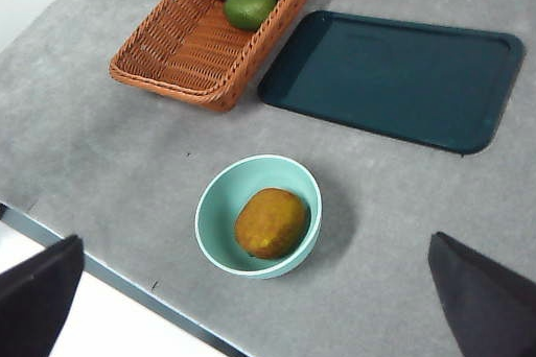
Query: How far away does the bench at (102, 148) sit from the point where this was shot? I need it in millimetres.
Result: About 613 mm
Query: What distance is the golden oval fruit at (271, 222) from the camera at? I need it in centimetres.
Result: About 42.5 cm
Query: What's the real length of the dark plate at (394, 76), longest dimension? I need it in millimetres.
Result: About 269 mm
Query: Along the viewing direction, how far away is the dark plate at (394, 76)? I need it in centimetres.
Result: About 53.2 cm
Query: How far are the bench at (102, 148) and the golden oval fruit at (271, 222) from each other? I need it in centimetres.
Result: About 29.0 cm
